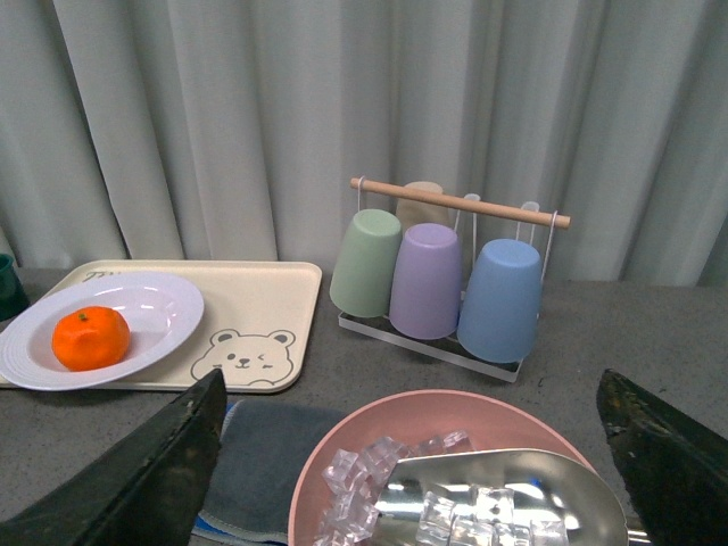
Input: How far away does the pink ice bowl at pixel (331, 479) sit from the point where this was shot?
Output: 31.0 cm
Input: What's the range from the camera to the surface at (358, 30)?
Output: 52.6 cm
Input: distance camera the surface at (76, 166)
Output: 62.1 cm
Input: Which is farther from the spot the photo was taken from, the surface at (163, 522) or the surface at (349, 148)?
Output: The surface at (349, 148)
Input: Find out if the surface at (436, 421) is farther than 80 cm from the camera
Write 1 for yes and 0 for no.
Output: 0
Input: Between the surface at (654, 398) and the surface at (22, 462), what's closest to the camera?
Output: The surface at (654, 398)
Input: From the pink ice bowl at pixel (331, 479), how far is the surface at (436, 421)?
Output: 9.6 cm
